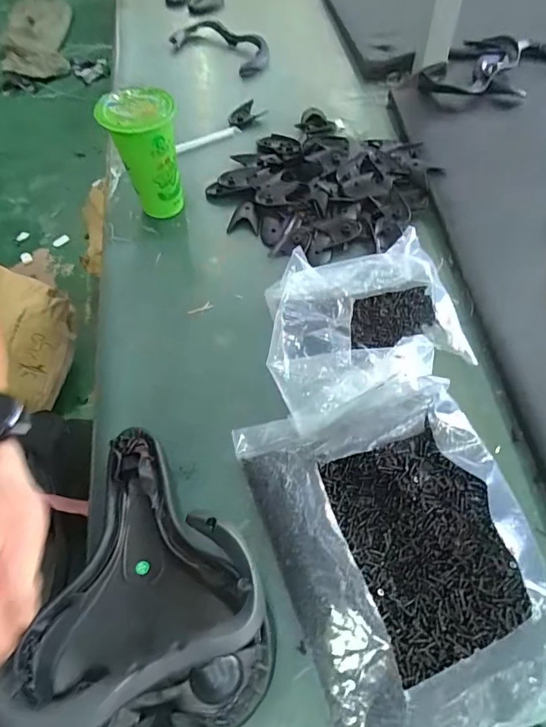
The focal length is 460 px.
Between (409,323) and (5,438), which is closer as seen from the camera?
(5,438)

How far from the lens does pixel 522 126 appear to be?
743 mm

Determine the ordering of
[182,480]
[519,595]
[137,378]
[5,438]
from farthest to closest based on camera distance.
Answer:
1. [137,378]
2. [182,480]
3. [519,595]
4. [5,438]

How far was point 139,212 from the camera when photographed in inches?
25.69

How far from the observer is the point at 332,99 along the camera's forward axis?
82.8cm

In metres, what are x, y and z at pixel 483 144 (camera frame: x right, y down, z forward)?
(0.330, -0.336, 0.743)

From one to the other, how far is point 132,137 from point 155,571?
1.520 feet

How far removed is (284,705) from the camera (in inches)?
12.85

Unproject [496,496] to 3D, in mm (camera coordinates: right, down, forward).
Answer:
(201, 120, 394)

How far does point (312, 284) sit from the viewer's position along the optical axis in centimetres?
54.2

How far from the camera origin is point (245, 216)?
0.639m

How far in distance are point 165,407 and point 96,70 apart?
2161mm

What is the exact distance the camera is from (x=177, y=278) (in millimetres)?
601

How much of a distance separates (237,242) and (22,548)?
47.7 cm

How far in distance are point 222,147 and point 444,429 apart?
524 mm

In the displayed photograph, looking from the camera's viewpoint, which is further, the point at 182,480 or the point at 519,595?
the point at 182,480

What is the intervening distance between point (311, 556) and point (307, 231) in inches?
16.11

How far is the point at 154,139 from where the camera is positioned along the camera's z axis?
0.553 m

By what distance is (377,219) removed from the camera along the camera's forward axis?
62.0 cm

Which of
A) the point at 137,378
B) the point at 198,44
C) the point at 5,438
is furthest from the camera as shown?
the point at 198,44

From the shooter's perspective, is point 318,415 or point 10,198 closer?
point 318,415

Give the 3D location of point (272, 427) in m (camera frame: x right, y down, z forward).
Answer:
(0.000, 0.064, 0.448)

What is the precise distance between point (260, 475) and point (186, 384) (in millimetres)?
144
